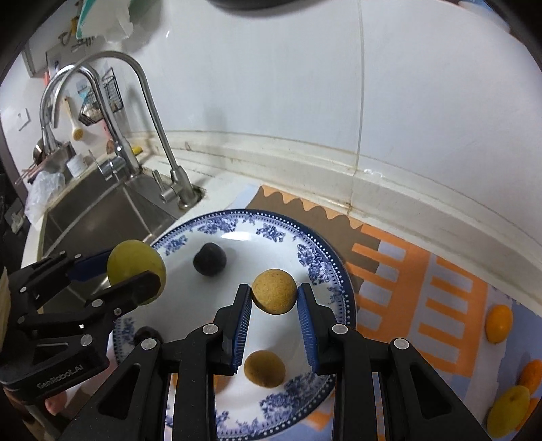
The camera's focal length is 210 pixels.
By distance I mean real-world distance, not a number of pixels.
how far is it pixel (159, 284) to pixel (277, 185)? 19.8 cm
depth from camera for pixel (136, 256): 12.6 cm
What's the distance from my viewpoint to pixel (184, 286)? 18.1 cm
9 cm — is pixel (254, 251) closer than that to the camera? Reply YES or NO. NO
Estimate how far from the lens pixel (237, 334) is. 7.7 cm
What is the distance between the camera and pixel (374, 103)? 14.9 cm
